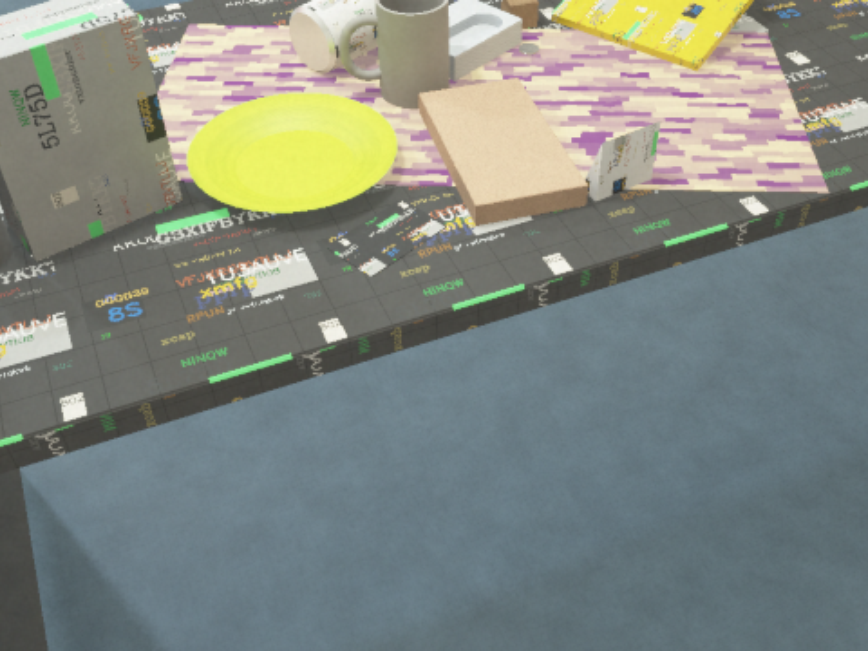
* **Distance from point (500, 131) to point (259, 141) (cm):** 21.6 cm
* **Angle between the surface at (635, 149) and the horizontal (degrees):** 90°
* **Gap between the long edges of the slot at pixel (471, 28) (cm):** 3.7 cm
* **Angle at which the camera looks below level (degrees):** 44°
